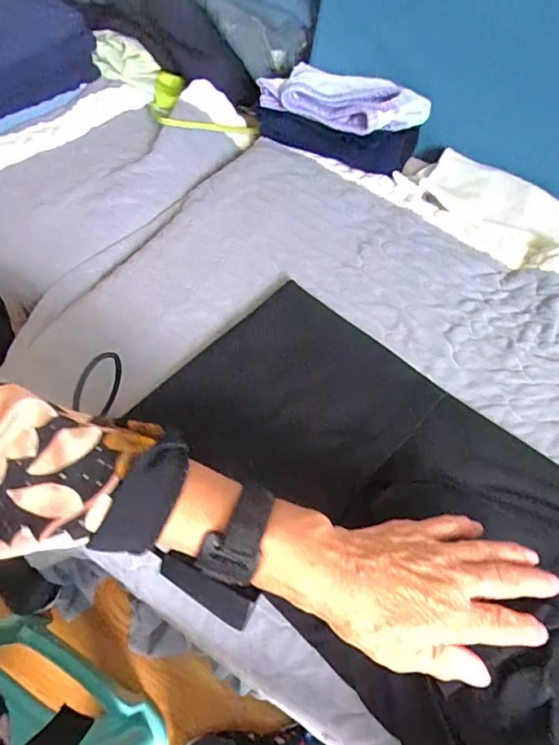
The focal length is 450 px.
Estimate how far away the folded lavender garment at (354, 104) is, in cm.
59.7
